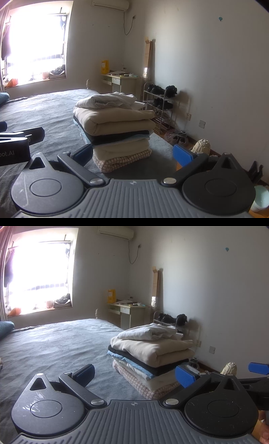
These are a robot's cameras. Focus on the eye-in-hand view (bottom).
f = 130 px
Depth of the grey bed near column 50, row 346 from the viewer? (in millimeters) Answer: 782 millimeters
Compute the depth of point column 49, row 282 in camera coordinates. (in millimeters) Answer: 2160 millimeters
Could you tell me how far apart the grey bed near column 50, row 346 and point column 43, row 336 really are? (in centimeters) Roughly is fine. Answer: 31 centimeters
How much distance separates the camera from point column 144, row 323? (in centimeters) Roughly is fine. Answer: 208 centimeters
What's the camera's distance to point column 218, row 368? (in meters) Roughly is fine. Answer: 1.31 meters
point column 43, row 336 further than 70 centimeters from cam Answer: yes
